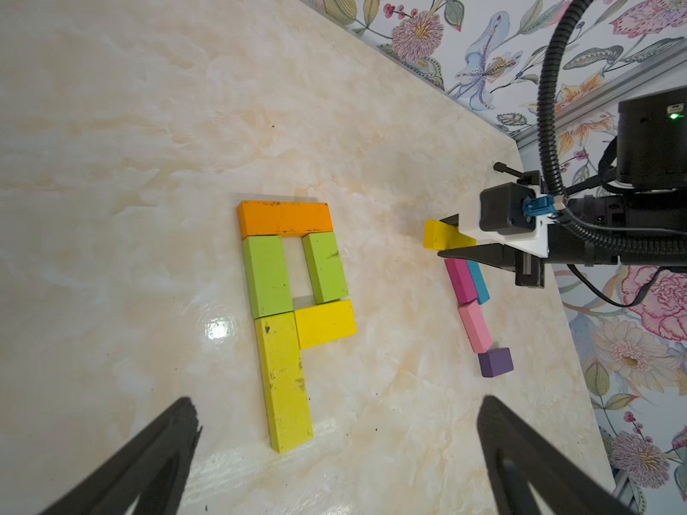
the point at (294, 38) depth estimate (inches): 13.1
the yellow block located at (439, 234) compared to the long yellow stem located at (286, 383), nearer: long yellow stem
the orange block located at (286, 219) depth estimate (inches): 9.8
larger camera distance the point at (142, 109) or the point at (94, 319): point at (142, 109)
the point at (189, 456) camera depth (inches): 3.6
